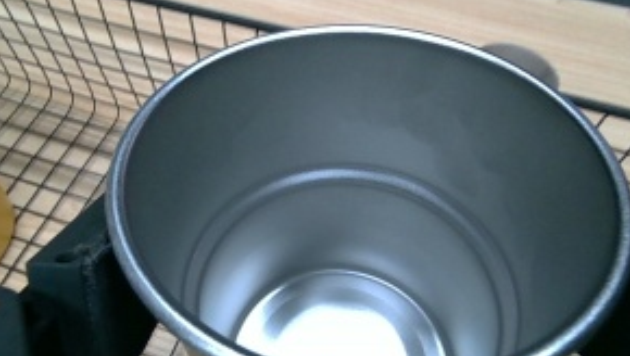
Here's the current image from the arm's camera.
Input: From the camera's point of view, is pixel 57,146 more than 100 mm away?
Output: yes
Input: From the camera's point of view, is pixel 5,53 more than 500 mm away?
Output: no
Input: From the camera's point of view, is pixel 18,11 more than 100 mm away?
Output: yes
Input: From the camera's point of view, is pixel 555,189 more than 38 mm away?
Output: yes
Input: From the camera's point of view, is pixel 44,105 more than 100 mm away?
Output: yes
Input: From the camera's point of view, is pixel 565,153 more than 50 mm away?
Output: yes
